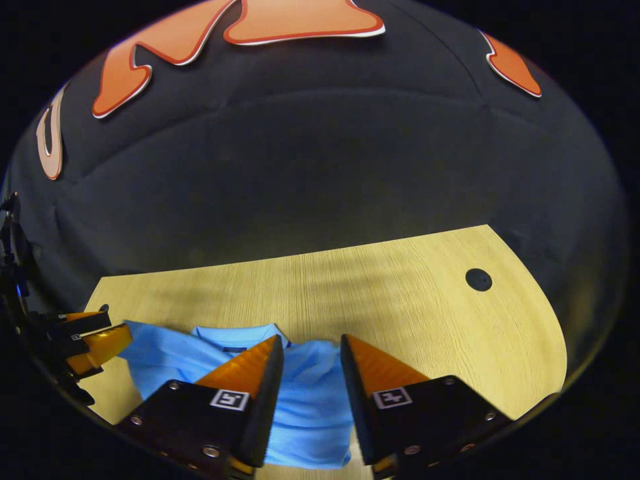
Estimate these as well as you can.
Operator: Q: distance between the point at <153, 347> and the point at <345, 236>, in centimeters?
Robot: Approx. 37.9cm
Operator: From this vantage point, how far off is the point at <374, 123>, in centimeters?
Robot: Approx. 19.0cm
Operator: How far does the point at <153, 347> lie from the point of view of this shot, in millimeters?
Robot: Approx. 209mm
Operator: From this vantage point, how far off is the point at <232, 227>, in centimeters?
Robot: Approx. 30.4cm
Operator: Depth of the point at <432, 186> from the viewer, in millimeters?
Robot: Approx. 262mm
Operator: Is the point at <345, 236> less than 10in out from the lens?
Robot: No
